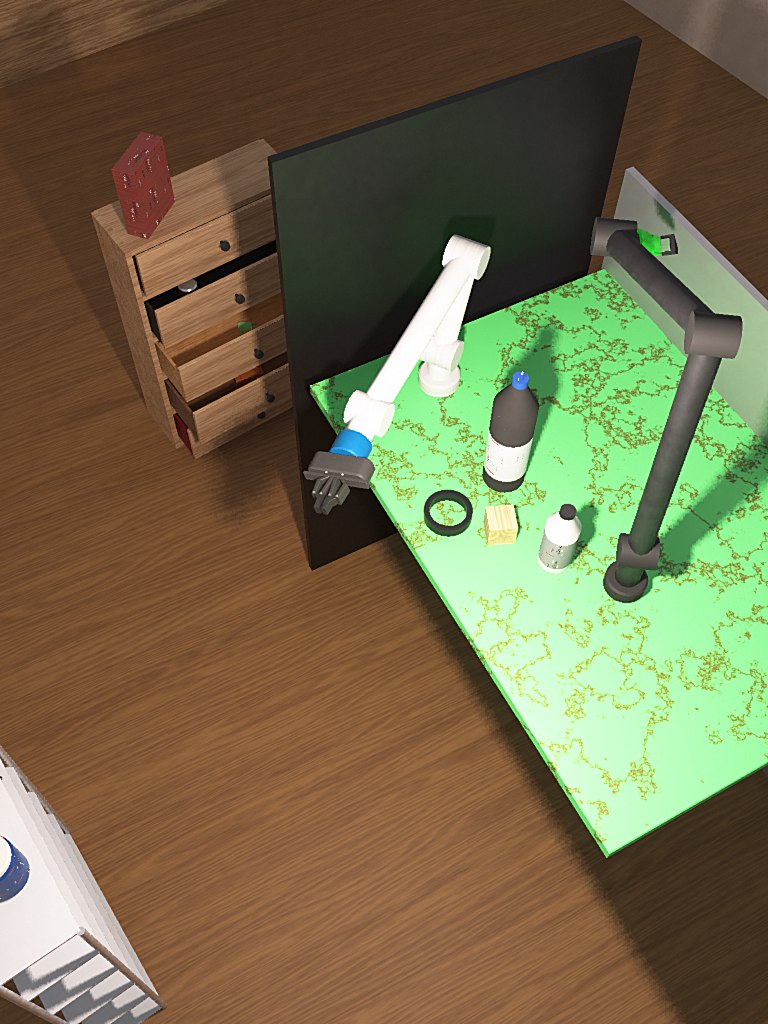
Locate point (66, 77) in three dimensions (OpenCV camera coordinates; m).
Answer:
(-1.345, -1.840, 4.417)

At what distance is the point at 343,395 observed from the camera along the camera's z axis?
7.508 feet

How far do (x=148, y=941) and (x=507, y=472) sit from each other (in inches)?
57.67

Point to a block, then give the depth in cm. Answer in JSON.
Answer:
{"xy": [500, 524], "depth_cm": 204.2}

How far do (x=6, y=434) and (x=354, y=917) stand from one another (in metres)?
1.883

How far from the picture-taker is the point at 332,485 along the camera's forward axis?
1.908 metres

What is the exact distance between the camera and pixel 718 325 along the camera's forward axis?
4.909ft

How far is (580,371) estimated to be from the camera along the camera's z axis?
2332 millimetres

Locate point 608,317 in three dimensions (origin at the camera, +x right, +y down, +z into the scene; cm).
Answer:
(52.2, -45.2, 242.3)

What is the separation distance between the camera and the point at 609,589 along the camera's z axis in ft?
6.566

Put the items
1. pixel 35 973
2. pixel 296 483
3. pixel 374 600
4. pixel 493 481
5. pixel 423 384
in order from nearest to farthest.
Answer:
pixel 35 973
pixel 493 481
pixel 423 384
pixel 374 600
pixel 296 483

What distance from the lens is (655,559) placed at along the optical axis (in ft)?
6.219

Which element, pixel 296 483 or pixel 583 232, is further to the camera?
pixel 296 483

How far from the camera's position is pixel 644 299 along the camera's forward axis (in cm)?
241.3

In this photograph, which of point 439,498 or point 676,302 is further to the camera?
point 439,498

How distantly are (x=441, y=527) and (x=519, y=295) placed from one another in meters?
0.772

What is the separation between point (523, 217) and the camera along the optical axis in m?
2.338

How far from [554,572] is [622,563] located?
6.76 inches
